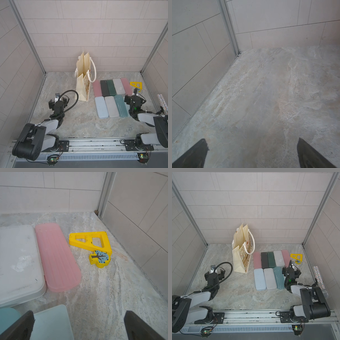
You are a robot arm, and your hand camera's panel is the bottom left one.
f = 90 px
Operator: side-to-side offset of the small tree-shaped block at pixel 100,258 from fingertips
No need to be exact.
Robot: Just about 5 cm right.
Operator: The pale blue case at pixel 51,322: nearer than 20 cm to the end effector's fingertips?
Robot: Yes
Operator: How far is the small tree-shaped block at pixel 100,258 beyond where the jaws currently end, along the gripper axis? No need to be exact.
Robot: 16 cm in the pointing direction.
